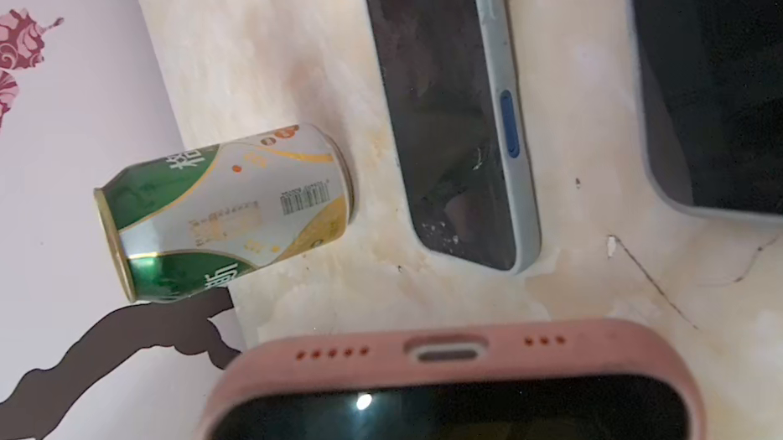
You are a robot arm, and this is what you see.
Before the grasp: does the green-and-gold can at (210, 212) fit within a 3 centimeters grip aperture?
No.
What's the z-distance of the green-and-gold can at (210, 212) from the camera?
About 26.2 centimeters.
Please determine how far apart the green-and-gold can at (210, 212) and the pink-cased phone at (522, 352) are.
About 22.3 centimeters.
